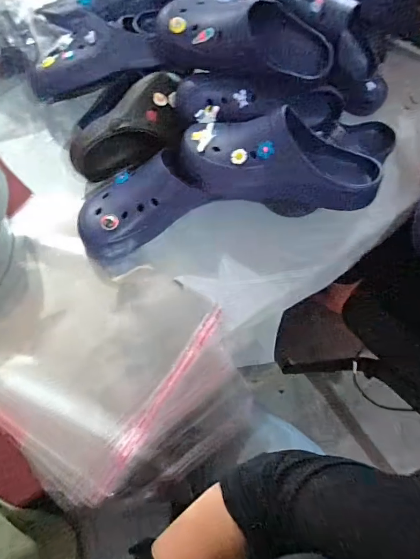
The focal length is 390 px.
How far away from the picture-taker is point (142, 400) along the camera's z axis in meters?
0.53

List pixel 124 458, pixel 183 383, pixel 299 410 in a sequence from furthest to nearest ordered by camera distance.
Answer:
1. pixel 299 410
2. pixel 183 383
3. pixel 124 458

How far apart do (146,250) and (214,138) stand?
0.20m

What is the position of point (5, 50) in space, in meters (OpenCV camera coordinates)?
(-0.374, -0.417, 0.676)

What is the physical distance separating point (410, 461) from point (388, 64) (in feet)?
3.35

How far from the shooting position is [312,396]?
1.15 metres

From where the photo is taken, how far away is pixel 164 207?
593 mm

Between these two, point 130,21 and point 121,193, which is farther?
point 130,21

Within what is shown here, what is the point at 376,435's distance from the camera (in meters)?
1.17

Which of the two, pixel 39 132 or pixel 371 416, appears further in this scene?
pixel 371 416

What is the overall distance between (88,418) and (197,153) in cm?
41.9

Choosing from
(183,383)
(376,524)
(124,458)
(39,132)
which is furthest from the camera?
(39,132)

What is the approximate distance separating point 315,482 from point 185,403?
23.0 cm

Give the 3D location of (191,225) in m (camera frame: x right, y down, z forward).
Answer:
(-0.032, -0.087, 0.614)

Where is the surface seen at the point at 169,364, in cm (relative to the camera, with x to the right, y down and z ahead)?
(-6.0, 12.3, 55.5)

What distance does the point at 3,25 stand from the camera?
0.67m

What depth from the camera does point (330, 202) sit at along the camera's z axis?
0.58 m

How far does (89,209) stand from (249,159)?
0.848ft

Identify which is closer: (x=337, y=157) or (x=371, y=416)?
(x=337, y=157)

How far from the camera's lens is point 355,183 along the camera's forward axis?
0.57m

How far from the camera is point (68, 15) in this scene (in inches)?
30.39

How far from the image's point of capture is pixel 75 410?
51.5 cm

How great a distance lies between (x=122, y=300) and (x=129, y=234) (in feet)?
0.34
